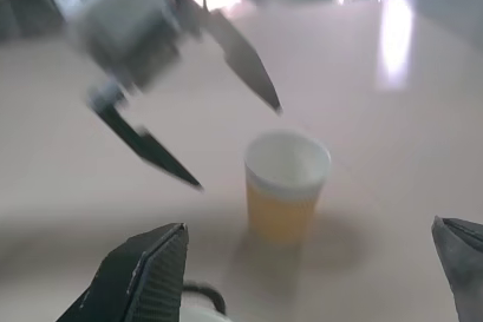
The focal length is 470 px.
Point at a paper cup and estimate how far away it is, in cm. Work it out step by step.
Location: (287, 164)
Edges: (261, 235), (297, 133)
Apparent size = √((297 − 261)² + (235 − 133)²) = 108 px
True size ≈ 9.3 cm
Distance = focal length × true size / apparent size = 470 × 9.3 / 108 = 40.5 cm
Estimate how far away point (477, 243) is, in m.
0.083
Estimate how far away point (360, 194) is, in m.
0.464
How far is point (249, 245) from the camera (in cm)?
40.9
